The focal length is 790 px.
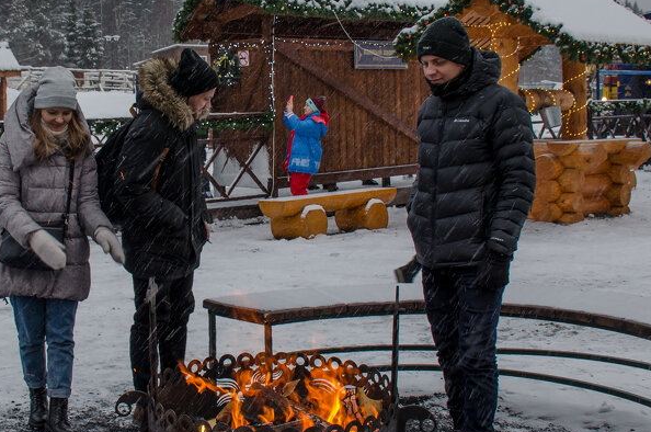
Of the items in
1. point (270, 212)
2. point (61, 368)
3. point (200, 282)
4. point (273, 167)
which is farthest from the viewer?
point (273, 167)

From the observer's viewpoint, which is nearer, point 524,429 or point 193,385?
point 193,385

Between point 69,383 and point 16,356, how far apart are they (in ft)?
5.18

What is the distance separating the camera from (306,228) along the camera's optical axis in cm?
1036

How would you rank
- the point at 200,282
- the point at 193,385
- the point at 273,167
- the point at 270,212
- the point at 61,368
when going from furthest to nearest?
1. the point at 273,167
2. the point at 270,212
3. the point at 200,282
4. the point at 61,368
5. the point at 193,385

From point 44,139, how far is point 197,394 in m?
1.57

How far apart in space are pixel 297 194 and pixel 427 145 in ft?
27.4

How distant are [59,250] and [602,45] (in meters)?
9.41

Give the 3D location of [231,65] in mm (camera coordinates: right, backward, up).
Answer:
(-1517, -12566, 2440)

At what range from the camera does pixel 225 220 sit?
11671 millimetres

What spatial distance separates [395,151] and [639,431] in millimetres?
10093

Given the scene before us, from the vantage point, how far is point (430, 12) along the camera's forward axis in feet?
42.6

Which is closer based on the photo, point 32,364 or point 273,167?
point 32,364

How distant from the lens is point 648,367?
439 centimetres

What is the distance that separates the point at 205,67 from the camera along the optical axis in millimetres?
3946

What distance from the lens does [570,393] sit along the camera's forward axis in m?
5.08

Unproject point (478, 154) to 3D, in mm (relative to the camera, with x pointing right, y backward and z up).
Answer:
(647, -3521, 272)

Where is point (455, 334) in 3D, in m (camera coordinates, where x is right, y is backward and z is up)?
(0.59, -3.83, -0.54)

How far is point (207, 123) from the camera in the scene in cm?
1162

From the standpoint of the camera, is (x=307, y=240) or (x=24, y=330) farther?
(x=307, y=240)

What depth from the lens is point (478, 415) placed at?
353 cm

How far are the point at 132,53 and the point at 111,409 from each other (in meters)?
72.8

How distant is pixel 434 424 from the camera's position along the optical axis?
3.42 metres
